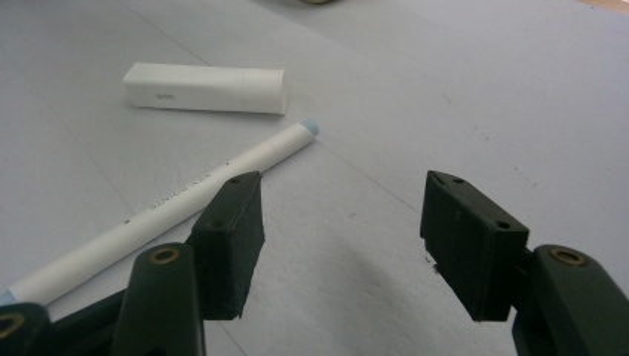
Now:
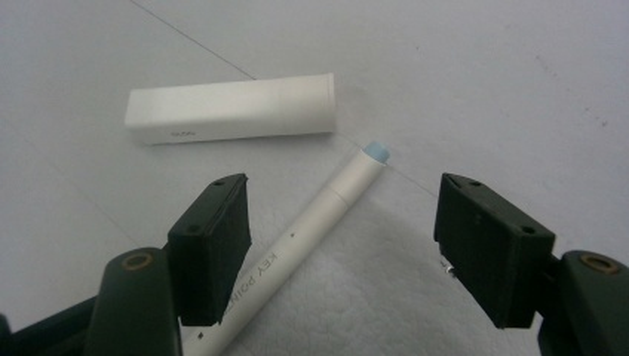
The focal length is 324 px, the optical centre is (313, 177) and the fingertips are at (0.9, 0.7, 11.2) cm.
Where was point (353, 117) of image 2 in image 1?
[299, 111]
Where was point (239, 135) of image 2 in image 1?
[208, 106]
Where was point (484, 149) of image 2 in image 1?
[396, 141]
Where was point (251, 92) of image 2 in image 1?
[222, 73]
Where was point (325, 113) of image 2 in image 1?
[273, 92]
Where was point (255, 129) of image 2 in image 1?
[220, 100]
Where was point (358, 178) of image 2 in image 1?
[290, 138]
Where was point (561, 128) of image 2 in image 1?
[456, 136]
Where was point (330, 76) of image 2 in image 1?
[281, 71]
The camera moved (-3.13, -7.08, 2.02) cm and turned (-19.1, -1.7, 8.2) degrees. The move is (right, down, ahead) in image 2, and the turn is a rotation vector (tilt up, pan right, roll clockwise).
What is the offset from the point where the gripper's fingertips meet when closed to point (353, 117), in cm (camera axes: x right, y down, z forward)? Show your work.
In image 1: (299, 111)
Lens distortion: small
With the camera's turn undone = (299, 111) rotated by (19.1, 1.7, -8.2) degrees = (288, -12)
Parallax in y = -12 - 117 = -129 px
Pixels from centre = -12 - 177 = -189 px
Depth = (focal length * move down - pixels from centre * move ahead) / parallax = (324 * (-7.08) - (-189) * 2.02) / (-129) = (-2293.92 - (-381.78)) / (-129) = -1912.14 / (-129) = 14.8 cm
Right of the camera = (x - centre x) * depth / focal length = (353 - 313) * 14.8 / 324 = 1.8 cm
Down from the camera = (y - centre y) * depth / focal length = (117 - 177) * 14.8 / 324 = -2.7 cm
Offset = (right, down, depth) - fingertips = (1.8, -2.7, 14.8) - (0.9, 0.7, 11.2) = (0.9, -3.4, 3.6) cm
Would closing now pinch that exact spot? no
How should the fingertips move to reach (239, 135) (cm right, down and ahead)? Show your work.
In image 1: (208, 106)
Lens distortion: small
With the camera's turn undone = (208, 106) rotated by (19.1, 1.7, -8.2) degrees = (187, -1)
Parallax in y = -1 - 135 = -136 px
Pixels from centre = -1 - 177 = -178 px
Depth = (focal length * move down - pixels from centre * move ahead) / parallax = (324 * (-7.08) - (-178) * 2.02) / (-136) = (-2293.92 - (-359.56)) / (-136) = -1934.36 / (-136) = 14.2 cm
Right of the camera = (x - centre x) * depth / focal length = (239 - 313) * 14.2 / 324 = -3.2 cm
Down from the camera = (y - centre y) * depth / focal length = (135 - 177) * 14.2 / 324 = -1.8 cm
Offset = (right, down, depth) - fingertips = (-3.2, -1.8, 14.2) - (0.9, 0.7, 11.2) = (-4.1, -2.5, 3.0) cm
Would closing now pinch that exact spot? no
